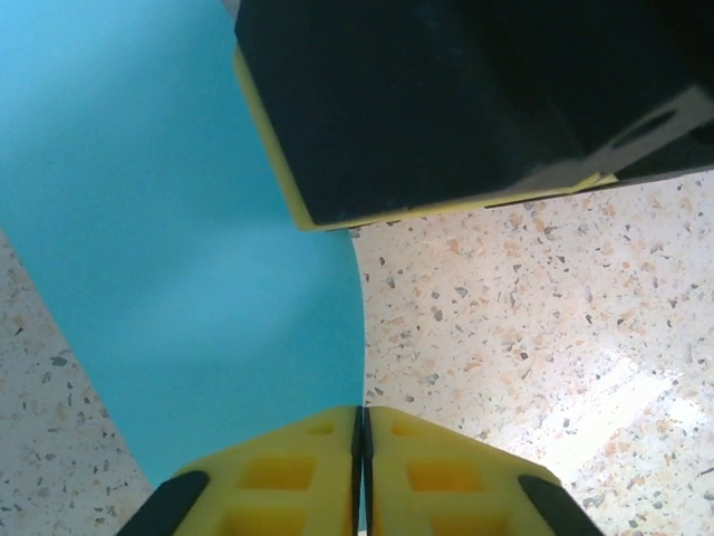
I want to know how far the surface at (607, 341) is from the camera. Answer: About 12.6 cm.
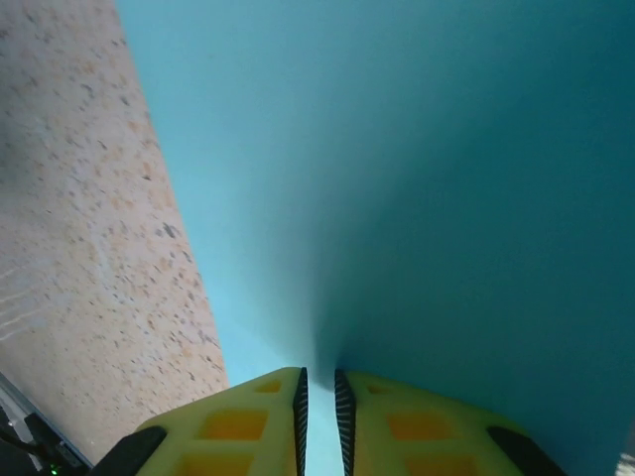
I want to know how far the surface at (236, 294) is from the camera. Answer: About 10.5 cm.
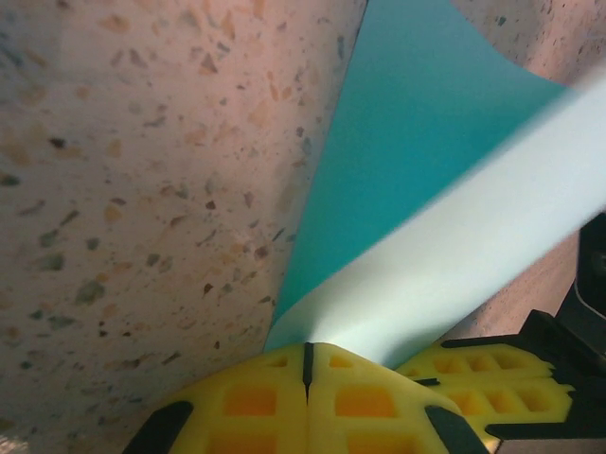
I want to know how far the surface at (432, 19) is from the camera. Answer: About 7.3 cm.
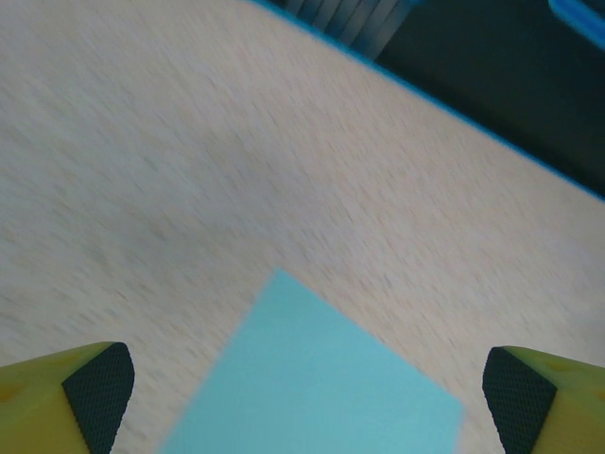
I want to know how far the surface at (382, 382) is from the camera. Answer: About 27.4 cm.
